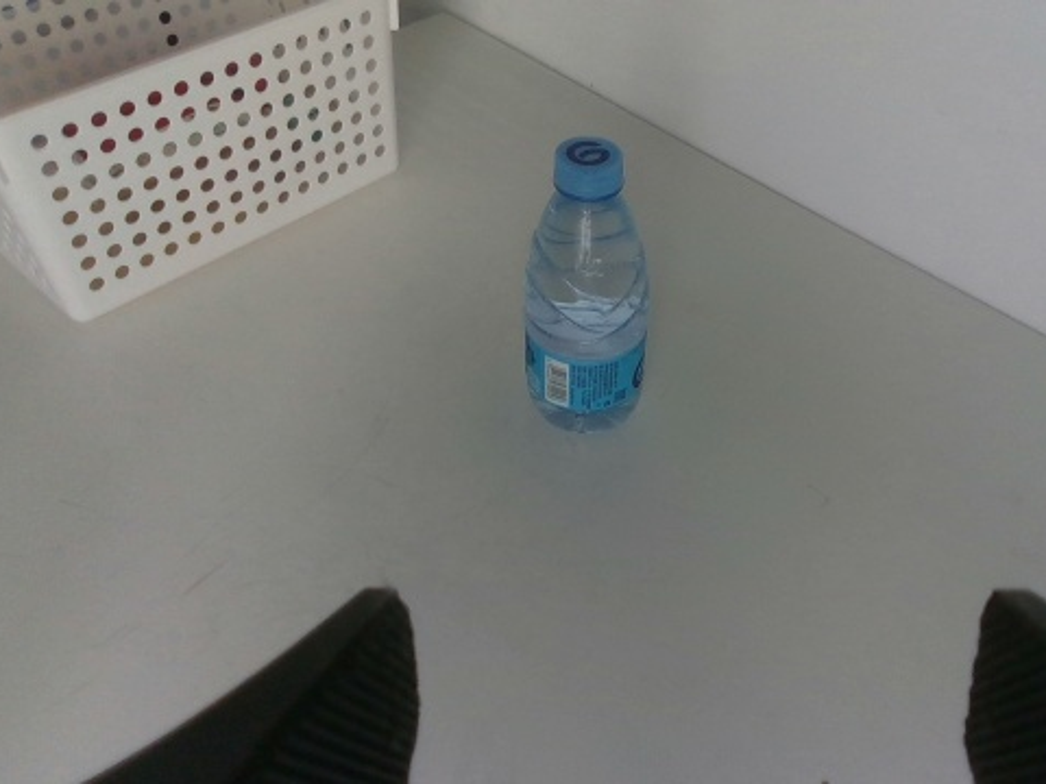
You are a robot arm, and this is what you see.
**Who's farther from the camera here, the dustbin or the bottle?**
The dustbin

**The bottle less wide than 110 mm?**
Yes

